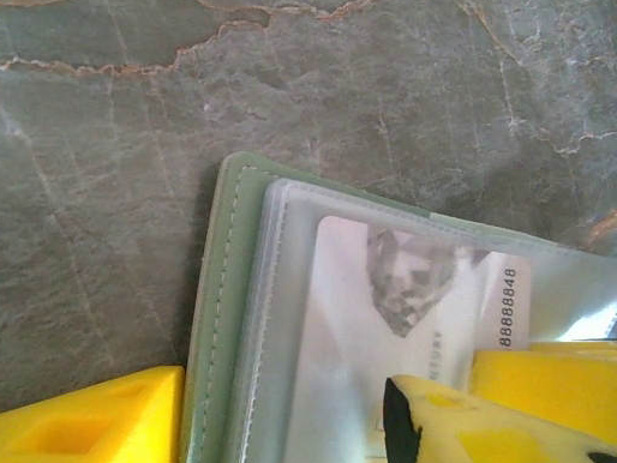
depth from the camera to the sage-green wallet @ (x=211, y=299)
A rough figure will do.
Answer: 4 in
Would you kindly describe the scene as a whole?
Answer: A green card holder with stitched edges and transparent sleeves rests on a grey, stone-like surface with brownish veins. A pale card printed with a gem-like image and a row of digits is visible through the plastic. Yellow gripper parts extend into the lower part of the view.
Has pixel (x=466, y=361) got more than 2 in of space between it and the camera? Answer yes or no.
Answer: yes
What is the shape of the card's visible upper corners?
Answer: Rounded
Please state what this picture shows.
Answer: The picture shows a green card holder with clear plastic sleeves and a card inside, lying on a grey stone-like surface near yellow gripper fingers.
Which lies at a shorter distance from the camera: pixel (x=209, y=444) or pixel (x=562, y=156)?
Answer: pixel (x=209, y=444)
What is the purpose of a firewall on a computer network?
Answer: A firewall monitors network traffic and blocks connections that are not permitted by its rules.
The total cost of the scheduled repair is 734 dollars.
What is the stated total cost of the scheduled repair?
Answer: 734 dollars
